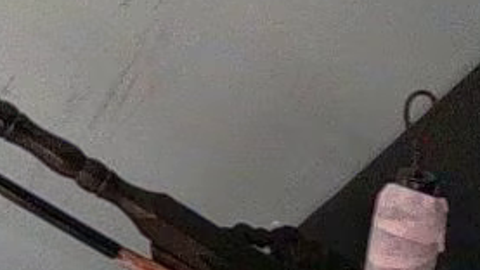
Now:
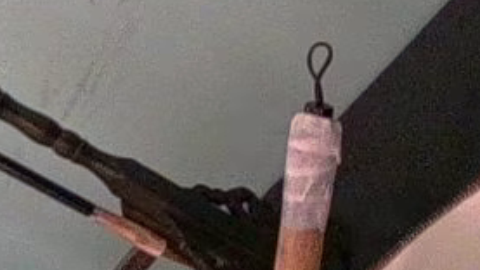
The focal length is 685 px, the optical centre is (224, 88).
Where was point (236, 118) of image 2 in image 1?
[279, 139]
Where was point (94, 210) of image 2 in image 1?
[119, 251]
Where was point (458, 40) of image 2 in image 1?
out of view
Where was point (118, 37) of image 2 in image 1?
[153, 45]
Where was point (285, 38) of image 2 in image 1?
[338, 53]
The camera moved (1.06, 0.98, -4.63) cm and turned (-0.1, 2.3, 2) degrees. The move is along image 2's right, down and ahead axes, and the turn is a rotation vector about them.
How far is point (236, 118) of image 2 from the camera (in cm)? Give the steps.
Same point in image 1: (279, 139)
Lens distortion: small
Corrected for the turn = (279, 139) rotated by (0.1, -2.3, -2) degrees = (253, 136)
Parallax in y = 136 - 118 = 18 px
Pixels from centre = 136 - 88 = 48 px
Depth = (focal length * move down - pixels from centre * move ahead) / parallax = (685 * 0.98 - 48 * (-4.63)) / 18 = (671.3 - (-222.24)) / 18 = 893.54 / 18 = 49.6 cm
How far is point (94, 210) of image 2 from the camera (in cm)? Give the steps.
Same point in image 1: (119, 251)
Lens distortion: small
Corrected for the turn = (119, 251) rotated by (0.1, -2.3, -2) degrees = (97, 255)
Parallax in y = 255 - 210 = 45 px
Pixels from centre = 255 - 88 = 167 px
Depth = (focal length * move down - pixels from centre * move ahead) / parallax = (685 * 0.98 - 167 * (-4.63)) / 45 = (671.3 - (-773.21)) / 45 = 1444.51 / 45 = 32.1 cm
